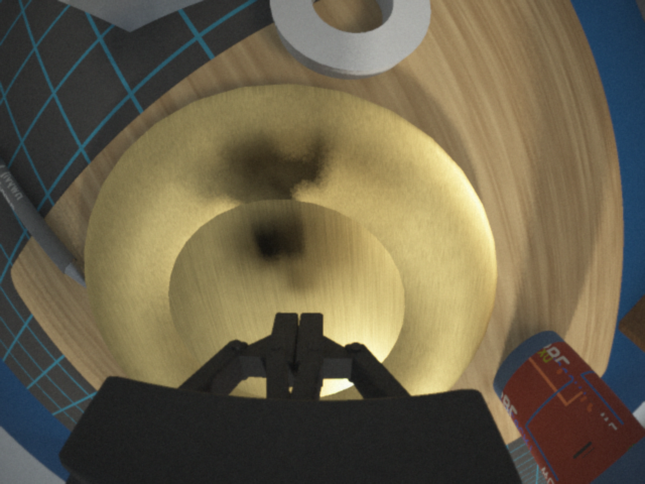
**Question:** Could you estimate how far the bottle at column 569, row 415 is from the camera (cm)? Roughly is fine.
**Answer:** The bottle at column 569, row 415 appears at a camera distance of 11 cm.

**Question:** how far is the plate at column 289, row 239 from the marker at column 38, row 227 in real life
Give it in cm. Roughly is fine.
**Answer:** The distance of the marker at column 38, row 227 from the plate at column 289, row 239 is about 15 cm.

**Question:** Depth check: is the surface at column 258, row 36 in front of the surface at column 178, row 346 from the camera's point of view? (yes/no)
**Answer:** yes

